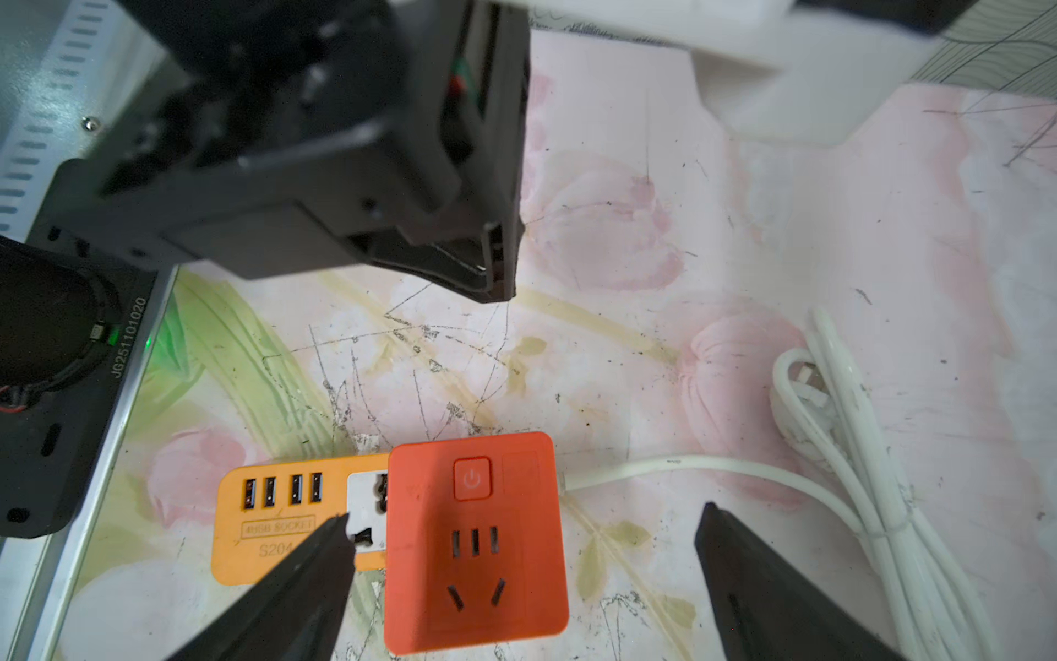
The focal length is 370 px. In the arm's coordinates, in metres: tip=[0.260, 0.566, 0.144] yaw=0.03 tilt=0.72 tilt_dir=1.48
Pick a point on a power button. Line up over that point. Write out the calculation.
Power button: pixel (471, 469)
Going straight down, the gripper lands at: (514, 508)
Gap right in the picture ≈ -0.015 m
Gap up in the picture ≈ 0.011 m
Picture right, in the arm's axes = (cos(yaw), sin(yaw)) = (cos(0.03), sin(0.03)) = (1.000, 0.030)
Picture up, in the arm's axes = (-sin(yaw), cos(yaw)) = (-0.030, 1.000)
Move = gap right * picture right + gap up * picture up = -0.015 * (1.000, 0.030) + 0.011 * (-0.030, 1.000) = (-0.015, 0.011) m
New position = tip + move = (0.260, 0.566) + (-0.015, 0.011) = (0.245, 0.577) m
Distance to move = sqrt((-0.015)^2 + 0.011^2) = 0.019 m
Lined up to begin with (within 0.02 m)? 0.019 < 0.02, so yes
